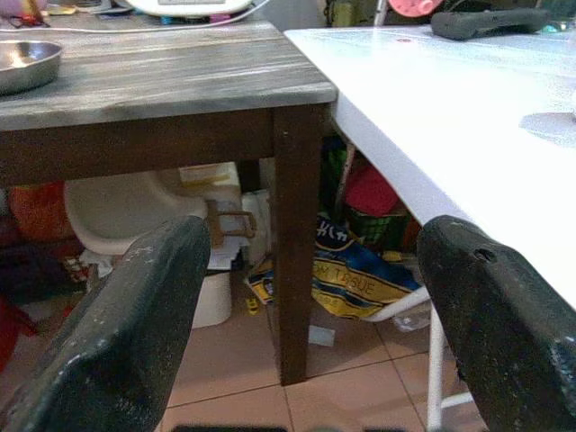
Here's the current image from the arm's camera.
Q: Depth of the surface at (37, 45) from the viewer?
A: 43.7 cm
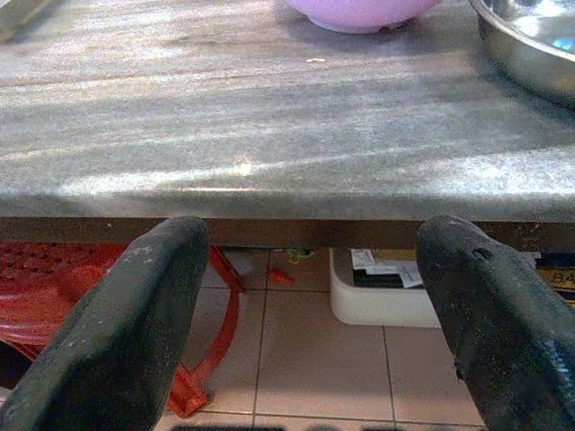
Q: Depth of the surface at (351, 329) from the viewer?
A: 86.0 cm
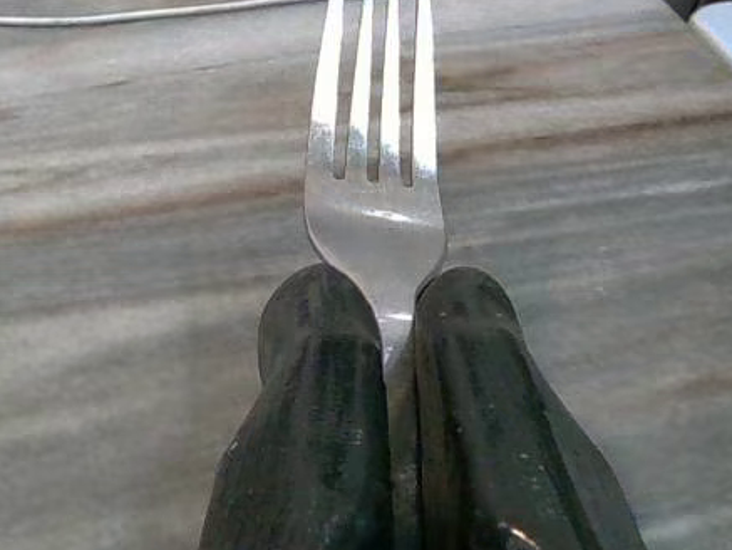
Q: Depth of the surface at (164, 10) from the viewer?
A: 28.9 cm
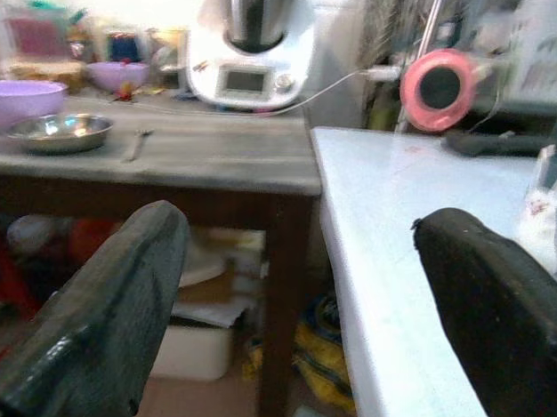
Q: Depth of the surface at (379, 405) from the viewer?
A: 19.5 cm
